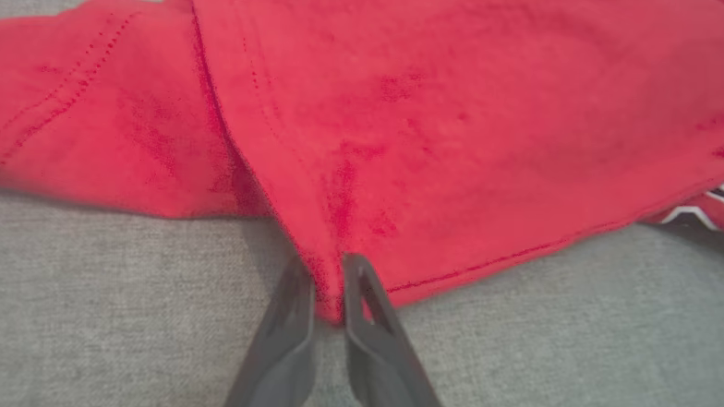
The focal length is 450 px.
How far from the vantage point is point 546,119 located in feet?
0.486

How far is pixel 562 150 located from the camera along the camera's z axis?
0.490 feet

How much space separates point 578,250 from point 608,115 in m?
0.047

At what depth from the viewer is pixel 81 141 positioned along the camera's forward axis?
11.8 centimetres

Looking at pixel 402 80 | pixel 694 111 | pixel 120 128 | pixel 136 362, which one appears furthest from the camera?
pixel 694 111

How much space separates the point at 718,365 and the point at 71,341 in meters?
0.205

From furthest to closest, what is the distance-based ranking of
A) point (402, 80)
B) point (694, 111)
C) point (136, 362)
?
point (694, 111)
point (402, 80)
point (136, 362)

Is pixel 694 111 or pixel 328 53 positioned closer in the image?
pixel 328 53

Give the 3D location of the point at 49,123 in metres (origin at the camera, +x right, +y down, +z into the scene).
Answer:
(-0.082, -0.021, 0.116)

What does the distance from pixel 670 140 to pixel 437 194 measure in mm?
96

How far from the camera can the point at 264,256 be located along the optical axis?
12.9 cm

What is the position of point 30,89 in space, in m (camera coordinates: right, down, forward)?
(-0.089, -0.031, 0.117)

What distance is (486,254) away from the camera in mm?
137

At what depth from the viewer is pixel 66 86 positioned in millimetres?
122

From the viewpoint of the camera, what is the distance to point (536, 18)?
0.158 meters

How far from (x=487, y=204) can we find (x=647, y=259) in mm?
81

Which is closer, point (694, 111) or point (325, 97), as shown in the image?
point (325, 97)

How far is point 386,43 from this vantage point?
0.151m

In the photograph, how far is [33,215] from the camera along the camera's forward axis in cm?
11.5

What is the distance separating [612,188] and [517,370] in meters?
0.072

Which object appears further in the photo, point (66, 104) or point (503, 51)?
point (503, 51)

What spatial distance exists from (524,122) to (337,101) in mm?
59

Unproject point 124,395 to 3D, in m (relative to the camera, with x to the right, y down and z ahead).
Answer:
(-0.055, 0.045, 0.100)
